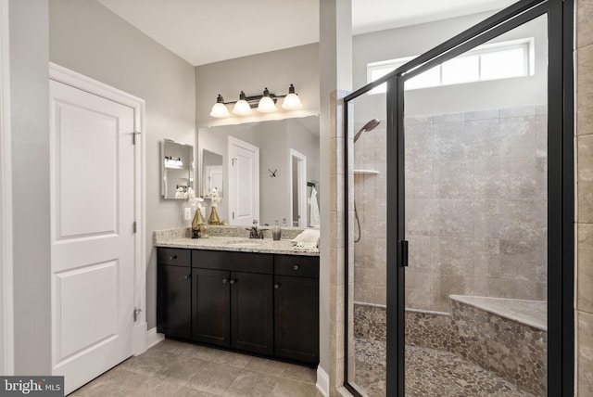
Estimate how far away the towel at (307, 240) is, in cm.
235.7
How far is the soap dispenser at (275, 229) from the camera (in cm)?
269.7
